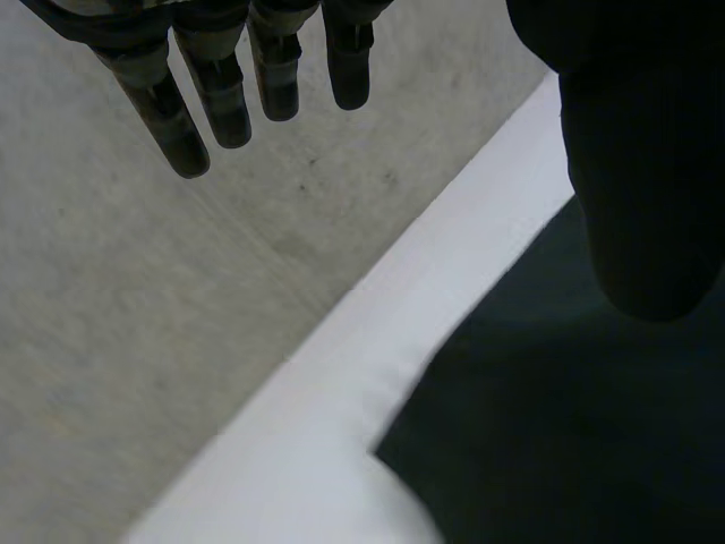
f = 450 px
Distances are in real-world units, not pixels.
The straight-line distance between point (290, 507) and point (271, 232) is 358 millimeters.
Checking point (271, 232) against point (424, 142), the one with less depth is point (271, 232).
Relative to the camera, point (521, 56) sits at a depth of 768 millimeters.
